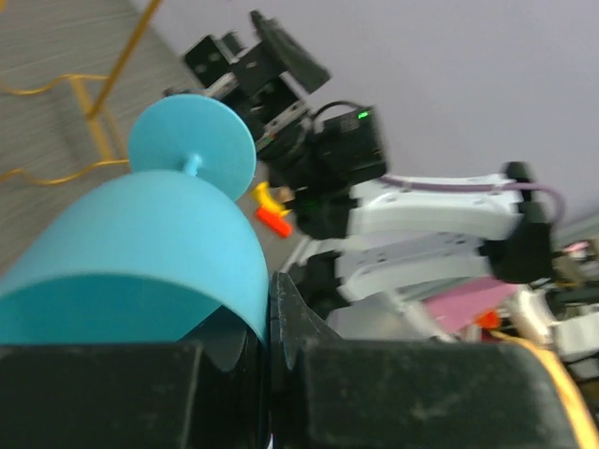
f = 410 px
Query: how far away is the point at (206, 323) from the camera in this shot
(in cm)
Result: 9.0 cm
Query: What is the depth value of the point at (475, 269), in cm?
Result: 52.2 cm
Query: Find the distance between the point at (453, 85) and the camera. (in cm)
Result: 70.8 cm
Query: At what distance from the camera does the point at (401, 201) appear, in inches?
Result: 17.9 in
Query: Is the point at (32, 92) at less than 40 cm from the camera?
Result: no
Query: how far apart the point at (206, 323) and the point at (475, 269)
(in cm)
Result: 49.6 cm
